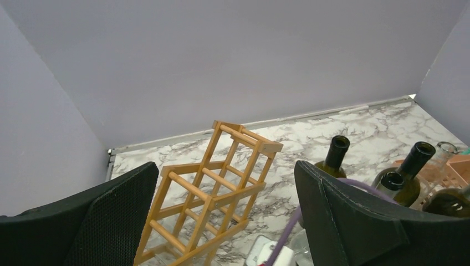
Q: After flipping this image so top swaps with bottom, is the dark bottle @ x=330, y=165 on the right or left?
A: right
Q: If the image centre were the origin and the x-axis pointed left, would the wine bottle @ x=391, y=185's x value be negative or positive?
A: negative
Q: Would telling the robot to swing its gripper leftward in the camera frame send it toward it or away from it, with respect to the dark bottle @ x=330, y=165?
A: away from it
